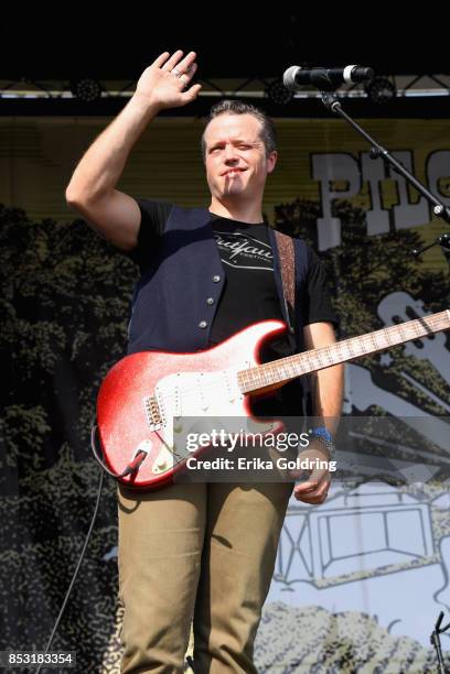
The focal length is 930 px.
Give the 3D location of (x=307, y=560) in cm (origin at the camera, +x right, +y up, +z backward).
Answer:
(41, -110, -460)

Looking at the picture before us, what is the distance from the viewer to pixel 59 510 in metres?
4.59

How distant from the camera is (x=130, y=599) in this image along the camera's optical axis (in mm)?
2477

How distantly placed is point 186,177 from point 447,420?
1890mm

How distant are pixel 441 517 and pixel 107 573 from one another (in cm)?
170

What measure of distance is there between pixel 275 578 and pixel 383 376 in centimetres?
120

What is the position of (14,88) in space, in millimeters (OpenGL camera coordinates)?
(-1140, 1349, -5055)

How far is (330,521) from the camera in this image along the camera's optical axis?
15.3ft

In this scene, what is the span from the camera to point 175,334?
273cm

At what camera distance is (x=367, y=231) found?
5.08 metres

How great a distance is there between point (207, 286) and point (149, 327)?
8.4 inches

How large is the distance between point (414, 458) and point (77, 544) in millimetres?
1740

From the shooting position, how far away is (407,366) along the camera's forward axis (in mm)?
4957

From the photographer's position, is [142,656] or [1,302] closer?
[142,656]

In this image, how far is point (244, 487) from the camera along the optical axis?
2609 mm

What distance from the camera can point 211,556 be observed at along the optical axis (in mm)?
2592

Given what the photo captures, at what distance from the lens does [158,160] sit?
5094mm

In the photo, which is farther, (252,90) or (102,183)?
(252,90)

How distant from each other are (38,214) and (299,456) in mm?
2680

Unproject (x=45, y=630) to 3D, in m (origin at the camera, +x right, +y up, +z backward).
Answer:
(-0.85, -1.40, -4.43)

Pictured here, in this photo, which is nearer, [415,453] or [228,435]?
[228,435]
